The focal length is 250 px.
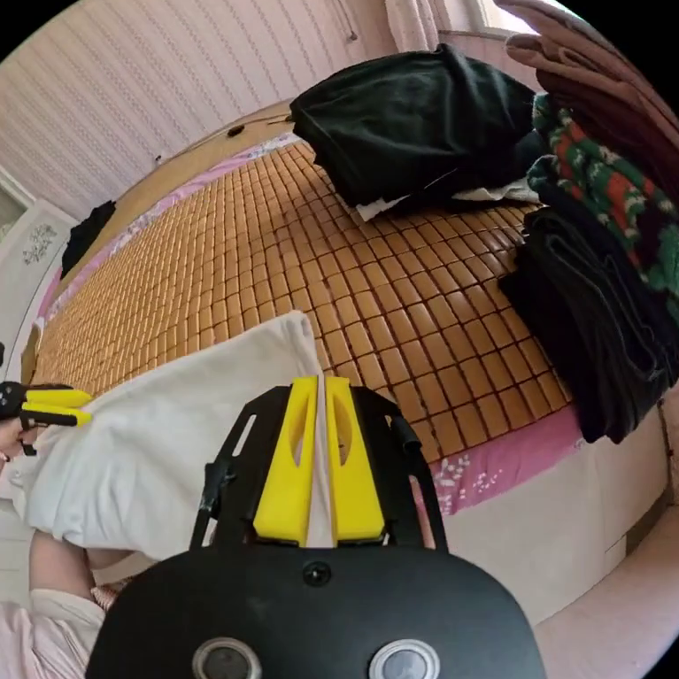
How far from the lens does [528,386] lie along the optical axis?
21.9 cm

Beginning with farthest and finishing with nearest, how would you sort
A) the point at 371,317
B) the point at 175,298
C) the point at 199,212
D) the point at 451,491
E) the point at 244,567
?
the point at 199,212 → the point at 175,298 → the point at 371,317 → the point at 451,491 → the point at 244,567

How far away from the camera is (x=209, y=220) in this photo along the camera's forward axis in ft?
1.692

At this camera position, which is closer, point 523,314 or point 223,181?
point 523,314

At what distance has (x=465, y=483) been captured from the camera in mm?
208

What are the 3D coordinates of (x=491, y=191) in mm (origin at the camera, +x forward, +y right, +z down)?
(320, 238, -238)

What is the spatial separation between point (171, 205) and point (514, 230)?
94.6 cm

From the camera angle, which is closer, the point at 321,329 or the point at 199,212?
the point at 321,329

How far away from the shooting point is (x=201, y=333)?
13.60 inches

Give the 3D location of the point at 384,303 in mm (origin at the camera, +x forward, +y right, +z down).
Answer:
(298, 54, -44)

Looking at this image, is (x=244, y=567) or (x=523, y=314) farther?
(x=523, y=314)

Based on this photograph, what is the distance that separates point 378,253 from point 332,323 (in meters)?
0.123

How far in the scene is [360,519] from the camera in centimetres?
5.4

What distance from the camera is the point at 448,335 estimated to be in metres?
0.263

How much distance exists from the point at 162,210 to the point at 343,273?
0.809m

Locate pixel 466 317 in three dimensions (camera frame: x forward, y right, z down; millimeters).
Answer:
(268, 144, -28)

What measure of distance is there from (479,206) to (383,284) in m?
0.229

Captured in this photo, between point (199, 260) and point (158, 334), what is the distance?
0.547 feet

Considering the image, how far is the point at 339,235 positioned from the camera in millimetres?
371

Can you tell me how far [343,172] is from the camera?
1.018ft

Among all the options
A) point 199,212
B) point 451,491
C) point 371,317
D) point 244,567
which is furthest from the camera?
point 199,212

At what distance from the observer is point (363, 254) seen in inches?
13.45

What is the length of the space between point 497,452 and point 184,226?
77.7 centimetres
